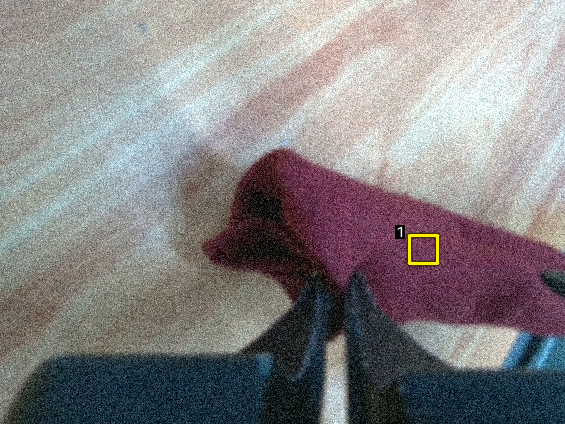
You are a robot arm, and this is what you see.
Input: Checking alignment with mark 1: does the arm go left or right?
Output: right
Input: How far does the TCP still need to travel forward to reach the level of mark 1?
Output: 1.6 cm
